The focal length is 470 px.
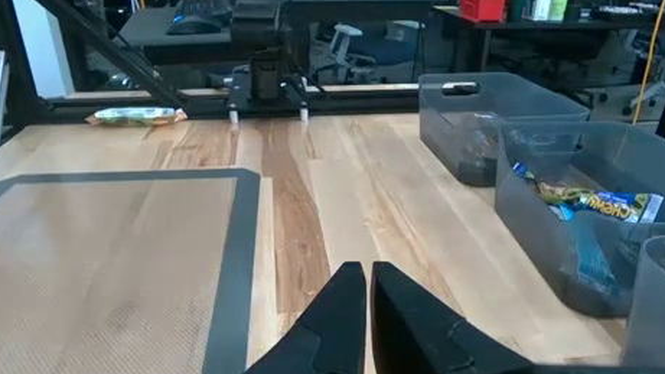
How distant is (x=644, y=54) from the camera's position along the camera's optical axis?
3.396 metres

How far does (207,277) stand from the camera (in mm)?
367

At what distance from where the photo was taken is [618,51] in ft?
11.582

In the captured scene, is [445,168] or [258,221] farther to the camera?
[445,168]

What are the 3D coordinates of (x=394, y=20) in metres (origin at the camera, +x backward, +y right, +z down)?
(-1.132, 0.146, -0.394)

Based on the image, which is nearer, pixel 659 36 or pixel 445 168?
pixel 445 168

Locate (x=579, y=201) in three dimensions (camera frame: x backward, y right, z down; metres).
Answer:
(-0.424, 0.220, 0.013)

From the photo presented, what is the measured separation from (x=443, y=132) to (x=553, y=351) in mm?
327

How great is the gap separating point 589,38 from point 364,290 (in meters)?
4.002

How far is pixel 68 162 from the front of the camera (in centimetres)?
57.5

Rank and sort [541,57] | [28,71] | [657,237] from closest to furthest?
[657,237] → [28,71] → [541,57]

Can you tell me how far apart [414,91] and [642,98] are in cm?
326.0

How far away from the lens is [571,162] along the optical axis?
1.706 ft

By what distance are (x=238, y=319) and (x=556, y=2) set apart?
251.9cm

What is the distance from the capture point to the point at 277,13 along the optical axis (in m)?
0.666

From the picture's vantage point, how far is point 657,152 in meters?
0.434

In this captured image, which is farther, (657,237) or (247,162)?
(247,162)

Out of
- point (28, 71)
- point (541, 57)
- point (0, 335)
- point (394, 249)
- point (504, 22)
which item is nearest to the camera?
point (0, 335)

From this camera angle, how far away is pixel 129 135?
66.1 cm

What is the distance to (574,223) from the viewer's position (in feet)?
1.153

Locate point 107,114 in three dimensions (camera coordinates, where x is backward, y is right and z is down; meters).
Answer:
(-0.692, -0.337, -0.107)

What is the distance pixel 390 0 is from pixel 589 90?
10.019 feet

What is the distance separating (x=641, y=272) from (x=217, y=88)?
28.47 inches
